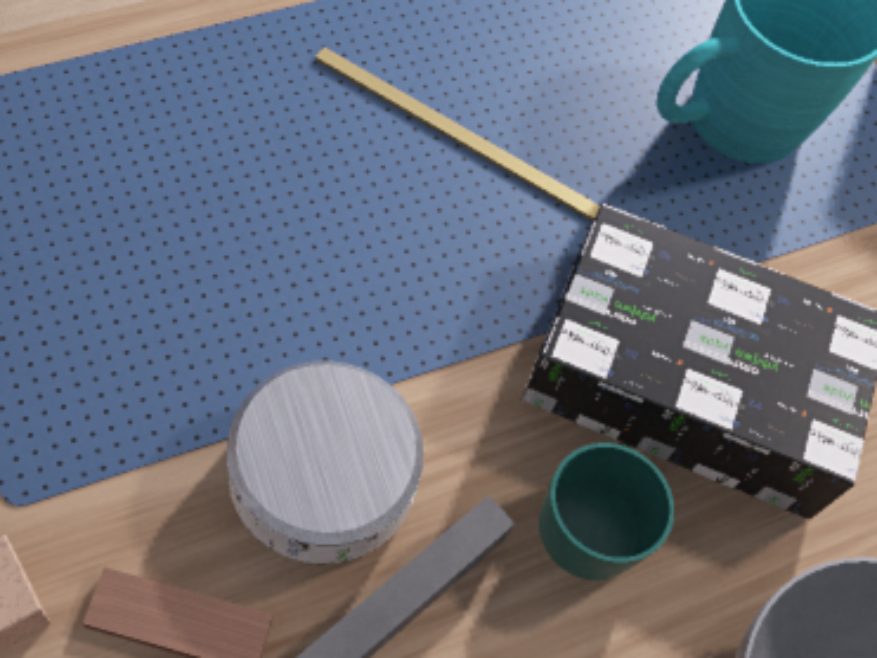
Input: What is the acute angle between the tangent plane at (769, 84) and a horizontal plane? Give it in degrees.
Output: 88
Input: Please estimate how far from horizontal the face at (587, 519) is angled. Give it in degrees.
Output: 0
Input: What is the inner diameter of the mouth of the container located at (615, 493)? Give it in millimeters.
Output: 49
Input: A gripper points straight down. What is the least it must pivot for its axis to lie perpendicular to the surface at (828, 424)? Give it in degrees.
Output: 0
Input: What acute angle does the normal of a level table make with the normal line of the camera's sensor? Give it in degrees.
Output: 30
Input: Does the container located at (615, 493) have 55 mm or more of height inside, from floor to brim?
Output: Nope.
